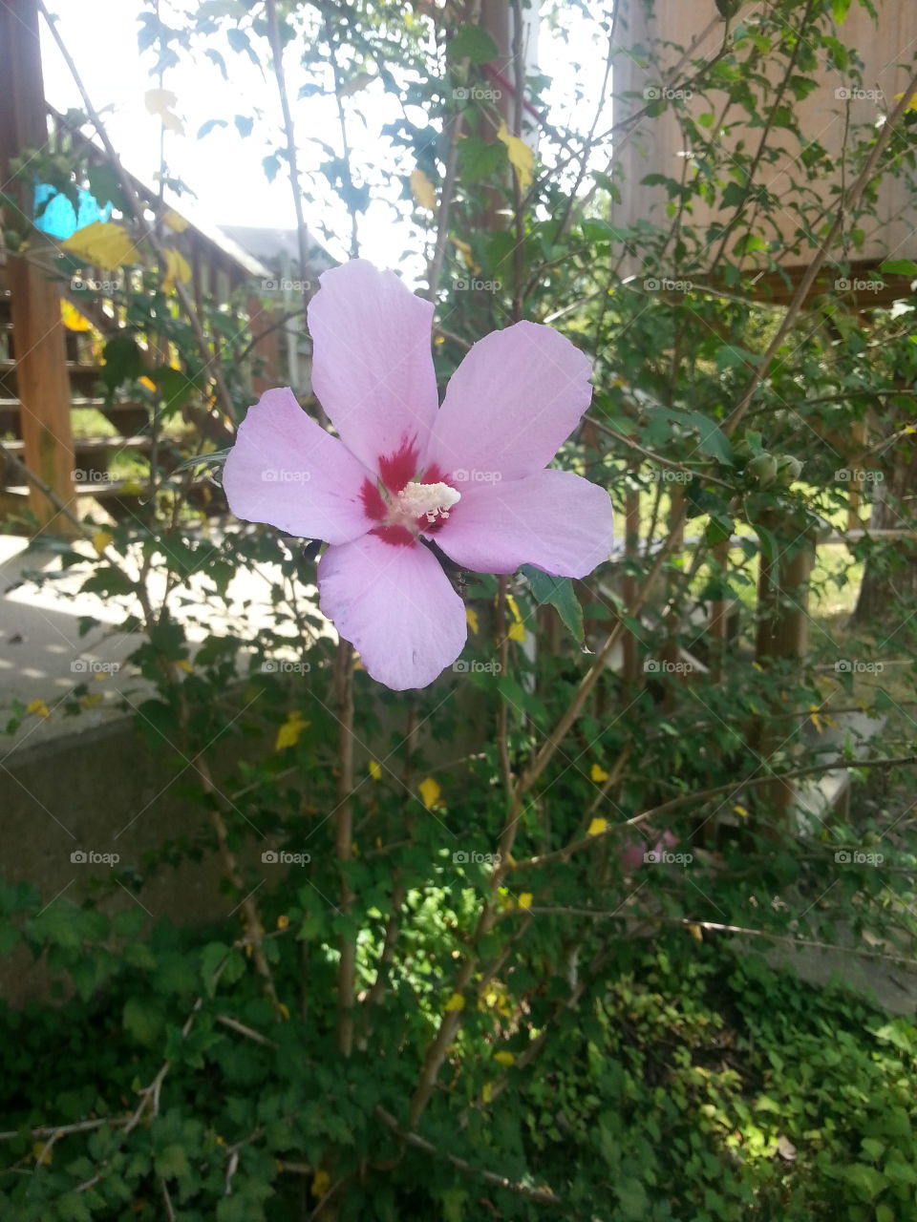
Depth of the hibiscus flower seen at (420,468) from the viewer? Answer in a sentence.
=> The hibiscus flower seen at (420,468) sits 26.8 centimetres from the camera.
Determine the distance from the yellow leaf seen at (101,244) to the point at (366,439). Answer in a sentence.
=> The point at (366,439) lies at a distance from the yellow leaf seen at (101,244) of about 27.4 centimetres.
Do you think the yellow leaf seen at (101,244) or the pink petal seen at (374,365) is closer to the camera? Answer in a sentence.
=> In the depth comparison of the yellow leaf seen at (101,244) and the pink petal seen at (374,365), the closer one is the pink petal.
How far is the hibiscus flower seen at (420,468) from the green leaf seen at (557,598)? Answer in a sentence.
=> The 3D distance between the hibiscus flower seen at (420,468) and the green leaf seen at (557,598) comes to 4.4 centimetres.
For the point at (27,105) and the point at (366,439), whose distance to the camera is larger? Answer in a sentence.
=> Checking the point at (27,105) against the point at (366,439), the farther from the camera turns out to be the point at (27,105).
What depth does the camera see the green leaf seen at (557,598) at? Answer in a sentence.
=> Judging by eye, the green leaf seen at (557,598) is 27.3 centimetres from the camera.
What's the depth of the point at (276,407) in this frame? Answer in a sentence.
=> In this image, the depth of the point at (276,407) is roughly 23.6 centimetres.
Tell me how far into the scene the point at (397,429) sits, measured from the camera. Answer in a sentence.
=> Judging by eye, the point at (397,429) is 26.4 centimetres from the camera.
